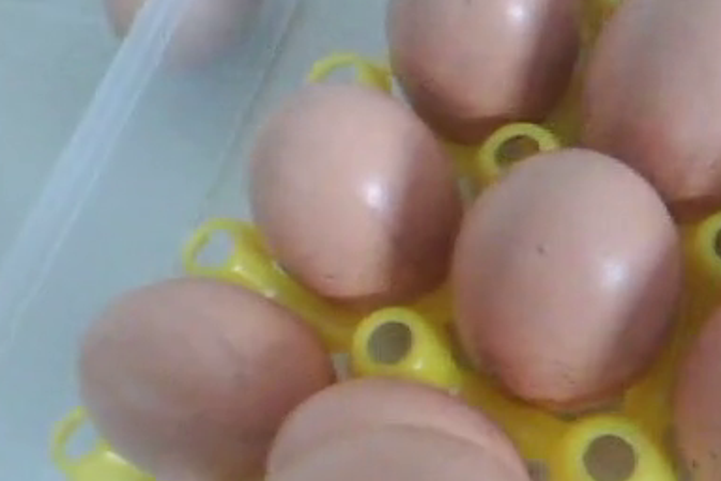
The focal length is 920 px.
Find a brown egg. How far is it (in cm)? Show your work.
Location: (481, 10)
Opposite edges: (389, 41), (579, 41)
Size in the image = 579 − 389 = 190 px
Real size ≈ 4.3 cm
Depth = focal length × real size ÷ size in the image = 920 × 4.3 ÷ 190 = 20.8 cm
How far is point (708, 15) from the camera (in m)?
0.18
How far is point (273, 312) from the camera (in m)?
0.20
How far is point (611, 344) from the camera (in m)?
0.17
